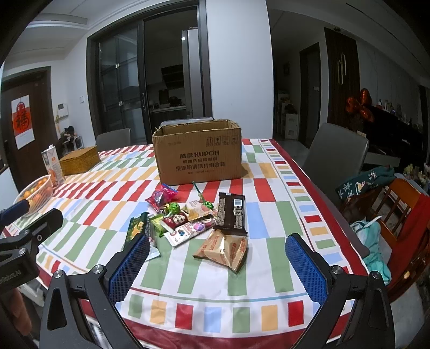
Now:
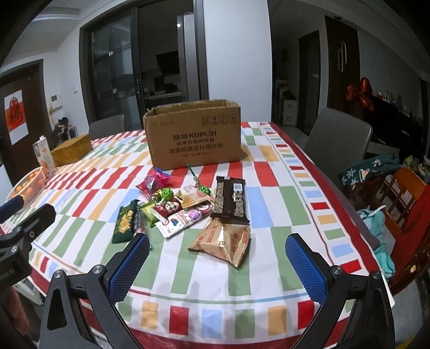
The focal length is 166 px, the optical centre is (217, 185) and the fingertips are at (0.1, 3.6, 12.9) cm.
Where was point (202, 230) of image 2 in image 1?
[206, 240]
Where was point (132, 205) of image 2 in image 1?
[142, 217]
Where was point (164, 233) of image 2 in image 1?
[172, 242]
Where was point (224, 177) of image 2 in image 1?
[225, 193]
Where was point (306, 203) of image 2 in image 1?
[300, 216]
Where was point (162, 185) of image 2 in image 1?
[170, 199]
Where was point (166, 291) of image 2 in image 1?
[173, 291]
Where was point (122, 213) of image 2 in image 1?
[133, 224]
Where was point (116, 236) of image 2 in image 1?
[127, 244]
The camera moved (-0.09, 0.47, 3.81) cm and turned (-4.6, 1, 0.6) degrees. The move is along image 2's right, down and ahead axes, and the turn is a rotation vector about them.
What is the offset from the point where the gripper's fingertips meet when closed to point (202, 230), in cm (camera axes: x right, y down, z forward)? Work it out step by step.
Match in image 1: (206, 240)
Lens distortion: small
Without the rotation = (206, 240) rotated by (4.6, -1, -0.6) degrees = (204, 226)
Disparity in y = 226 − 230 = -4 px, too small to triangulate
Depth by eye ≈ 24.1 cm
Right of the camera ≈ -2.2 cm
Down from the camera ≈ 6.7 cm
From the fingertips = (right, down, depth) − fingertips = (-2.2, 6.7, 24.1) − (0.1, 3.6, 12.9) = (-2.3, 3.1, 11.2) cm
Between the fingers? no
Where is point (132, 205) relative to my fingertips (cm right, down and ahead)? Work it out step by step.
Match in image 1: (142, 217)
Lens distortion: too large to triangulate
Depth by eye ≈ 28.0 cm
Right of the camera ≈ -15.9 cm
Down from the camera ≈ 3.9 cm
From the fingertips = (right, down, depth) − fingertips = (-15.9, 3.9, 28.0) − (0.1, 3.6, 12.9) = (-16.0, 0.3, 15.1) cm
Between the fingers? no
